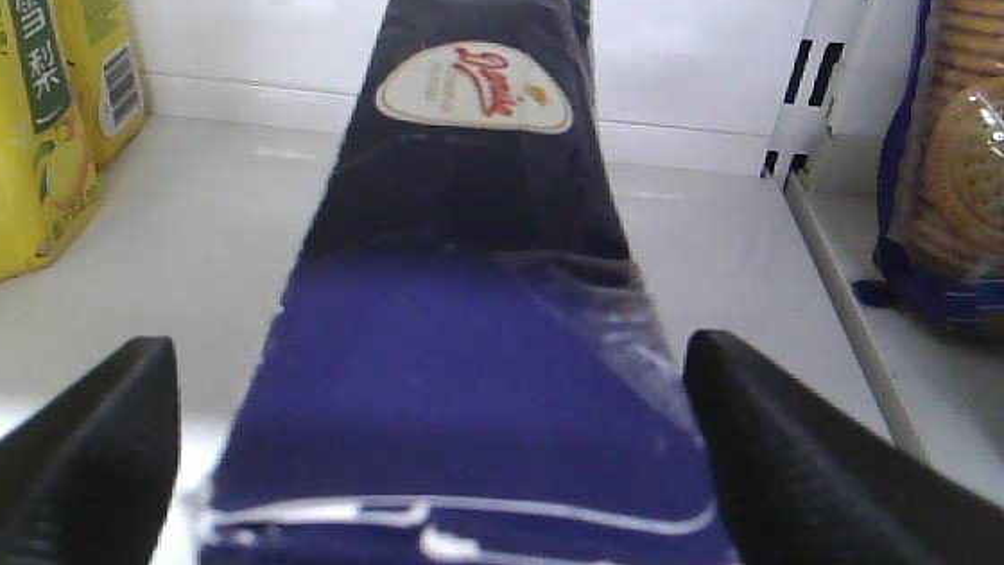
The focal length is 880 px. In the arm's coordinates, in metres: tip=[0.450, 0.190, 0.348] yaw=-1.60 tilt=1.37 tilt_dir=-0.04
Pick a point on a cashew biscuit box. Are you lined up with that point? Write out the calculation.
Cashew biscuit box: at (463, 456)
Where the gripper would land, going straight down: (432, 399)
Offset right in the picture ≈ 0.000 m
Offset up in the picture ≈ -0.038 m
Picture right, in the arm's axes = (cos(yaw), sin(yaw)) = (cos(-1.60), sin(-1.60)) = (-0.029, -1.000)
Picture up, in the arm's axes = (-sin(yaw), cos(yaw)) = (1.000, -0.029)
Move = offset right × picture right + offset up × picture up = 0.000 × (-0.029, -1.000) + (-0.038) × (1.000, -0.029) = (-0.038, 0.001) m
Target = tip + move = (0.450, 0.190) + (-0.038, 0.001) = (0.412, 0.191) m
Length of the move = √((-0.038)² + 0.001²) = 0.038 m
Lined up (within 0.02 m)? 0.038 ≥ 0.02, so no
